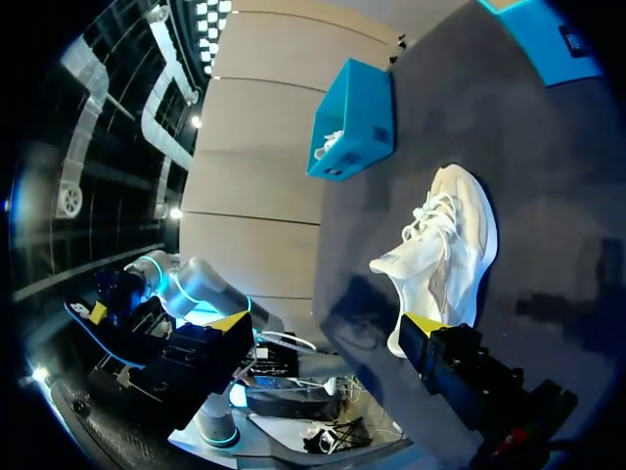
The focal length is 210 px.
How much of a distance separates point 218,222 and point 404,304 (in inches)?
74.79

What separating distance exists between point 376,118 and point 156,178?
21.198 ft

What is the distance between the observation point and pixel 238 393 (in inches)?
60.08

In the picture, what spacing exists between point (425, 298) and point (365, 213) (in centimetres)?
36.1

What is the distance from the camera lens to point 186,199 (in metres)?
1.645

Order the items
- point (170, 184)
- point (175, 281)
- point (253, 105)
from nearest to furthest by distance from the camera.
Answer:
point (175, 281), point (253, 105), point (170, 184)

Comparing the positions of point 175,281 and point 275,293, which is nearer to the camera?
point 175,281

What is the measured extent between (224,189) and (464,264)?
200.3 centimetres

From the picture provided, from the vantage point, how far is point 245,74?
145.7 centimetres

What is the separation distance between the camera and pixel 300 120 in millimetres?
1829

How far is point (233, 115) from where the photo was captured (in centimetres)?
162.1

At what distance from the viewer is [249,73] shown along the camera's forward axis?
146.2 centimetres

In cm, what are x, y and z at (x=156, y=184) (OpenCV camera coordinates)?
(-494.1, -163.5, 430.6)

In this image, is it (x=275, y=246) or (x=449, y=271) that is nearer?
(x=449, y=271)

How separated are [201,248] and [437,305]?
2.051 m

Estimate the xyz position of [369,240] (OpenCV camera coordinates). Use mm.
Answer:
(118, -1, 562)

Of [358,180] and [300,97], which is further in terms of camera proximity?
[300,97]

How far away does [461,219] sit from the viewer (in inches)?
8.71

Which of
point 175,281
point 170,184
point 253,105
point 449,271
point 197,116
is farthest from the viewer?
point 170,184

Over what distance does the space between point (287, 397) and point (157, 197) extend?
6089mm

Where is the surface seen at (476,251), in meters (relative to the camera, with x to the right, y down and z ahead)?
(0.188, 0.013, 0.208)

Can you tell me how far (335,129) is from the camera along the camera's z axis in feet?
2.607

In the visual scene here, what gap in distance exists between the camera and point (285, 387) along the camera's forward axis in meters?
1.869
